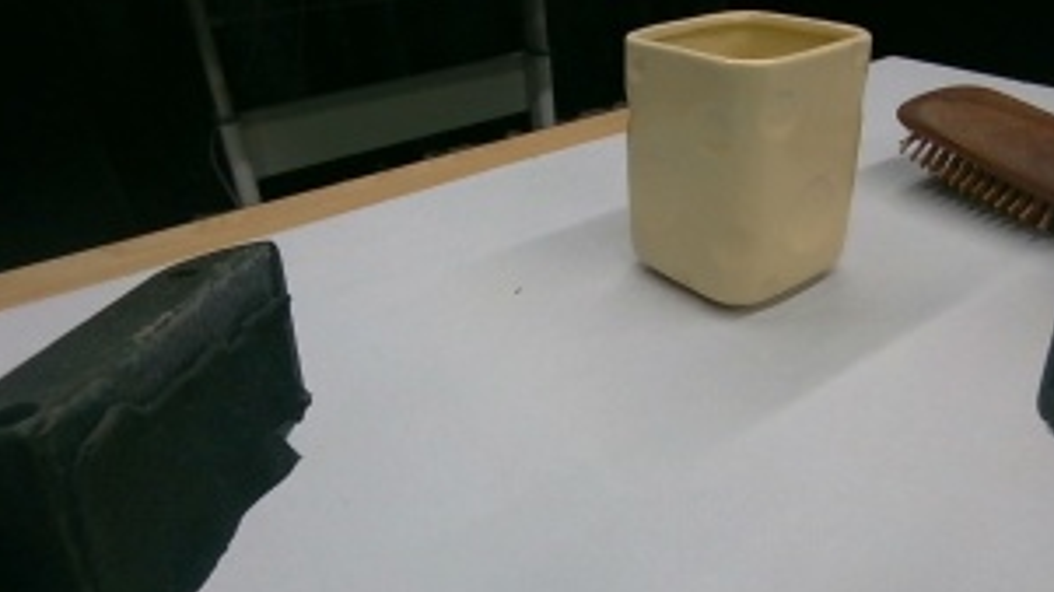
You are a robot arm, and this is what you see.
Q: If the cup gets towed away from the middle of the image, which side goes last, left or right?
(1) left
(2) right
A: 1
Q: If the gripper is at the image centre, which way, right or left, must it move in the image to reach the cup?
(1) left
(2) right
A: 2
